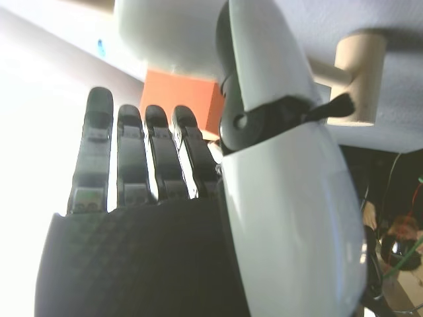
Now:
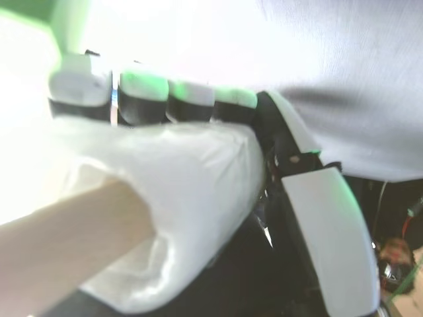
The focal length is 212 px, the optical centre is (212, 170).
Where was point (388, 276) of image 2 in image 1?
[395, 252]
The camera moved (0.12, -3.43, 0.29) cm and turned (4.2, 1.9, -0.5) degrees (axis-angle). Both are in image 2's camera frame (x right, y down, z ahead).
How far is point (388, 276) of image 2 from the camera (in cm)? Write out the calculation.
Same point in image 1: (395, 252)
Lens distortion: too large to triangulate
Depth ≈ 81.8 cm
